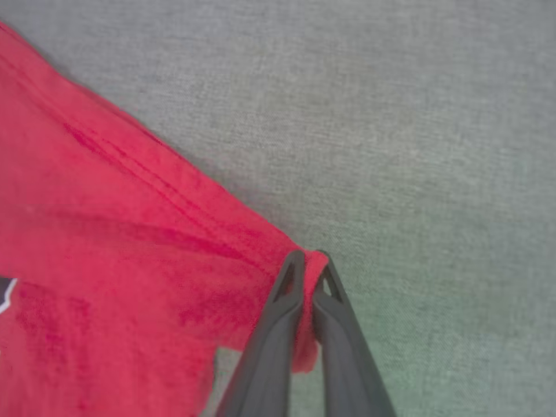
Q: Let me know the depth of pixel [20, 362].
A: 132 mm, roughly.
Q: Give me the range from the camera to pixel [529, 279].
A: 114 mm, roughly.
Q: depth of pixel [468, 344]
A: Depth: 114 mm.
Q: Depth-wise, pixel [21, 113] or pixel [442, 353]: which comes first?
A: It looks like pixel [442, 353] is nearer.
